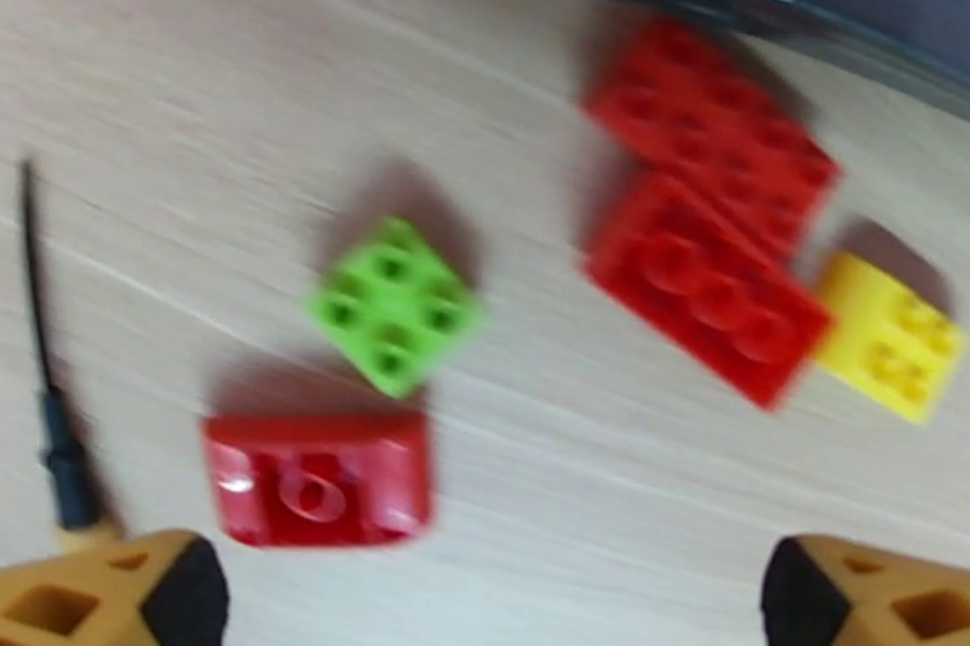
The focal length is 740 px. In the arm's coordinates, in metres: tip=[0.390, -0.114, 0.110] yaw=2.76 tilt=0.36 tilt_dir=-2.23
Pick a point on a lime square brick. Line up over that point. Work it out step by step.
Lime square brick: pixel (392, 307)
Where the gripper would land: (453, 351)
Error right in the image ≈ -0.016 m
Error up in the image ≈ 0.017 m
Image right, in the arm's axes = (cos(yaw), sin(yaw)) = (cos(2.76), sin(2.76)) = (-0.928, 0.372)
Image up, in the arm's axes = (-sin(yaw), cos(yaw)) = (-0.372, -0.928)
Move = error right * image right + error up * image up = -0.016 * (-0.928, 0.372) + 0.017 * (-0.372, -0.928) = (0.009, -0.022) m
Target = tip + move = (0.390, -0.114) + (0.009, -0.022) = (0.399, -0.136) m
Distance to move = sqrt(0.009^2 + (-0.022)^2) = 0.024 m
Lined up to begin with (within 0.02 m)? 0.024 >= 0.02, so no
